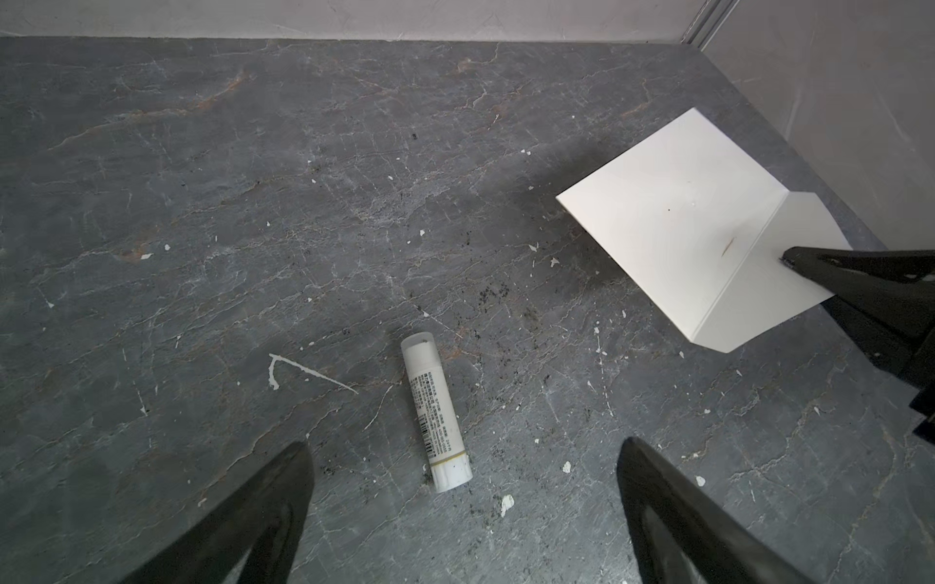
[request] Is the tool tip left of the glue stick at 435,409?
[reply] No
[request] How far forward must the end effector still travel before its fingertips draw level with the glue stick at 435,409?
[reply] 0.098 metres
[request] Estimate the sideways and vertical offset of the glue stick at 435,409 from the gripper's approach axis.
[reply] Left: 0.019 metres and down: 0.086 metres
